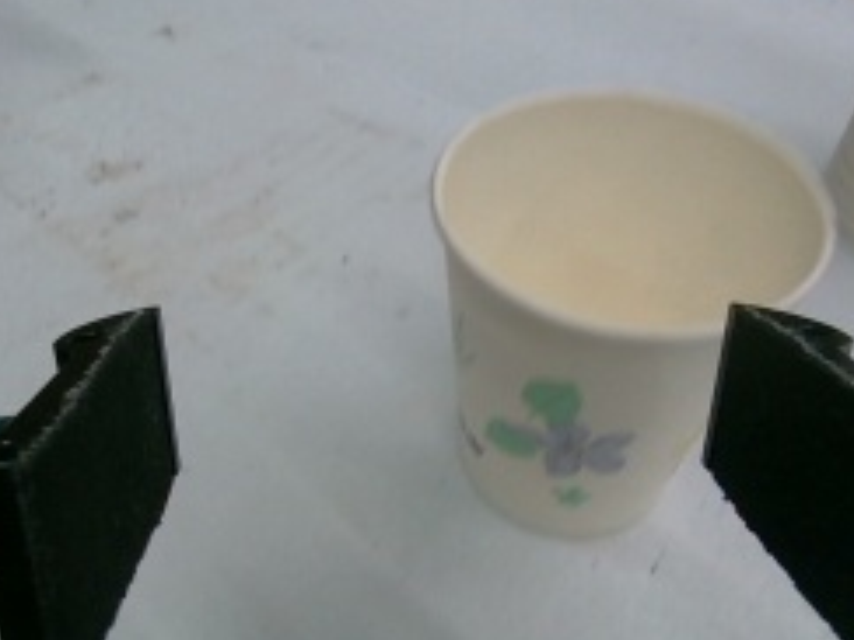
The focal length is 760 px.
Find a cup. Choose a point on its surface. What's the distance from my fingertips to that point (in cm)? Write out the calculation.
Where the fingertips would meet: pixel (441, 438), depth ≈ 11.2 cm
Cup: pixel (631, 215), depth ≈ 17.3 cm
Ahead = object depth − fingertip depth = 17.3 − 11.2 = 6.1 cm
Right of the fingertips ≈ 4.8 cm
Down from the fingertips ≈ -4.7 cm
Straight-line distance = √(ahead² + right² + down²) = √(6.1² + 4.8² + (-4.7)²) = 9.1 cm
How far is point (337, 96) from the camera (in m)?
0.32
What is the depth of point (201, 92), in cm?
32.4
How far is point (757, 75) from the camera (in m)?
0.32
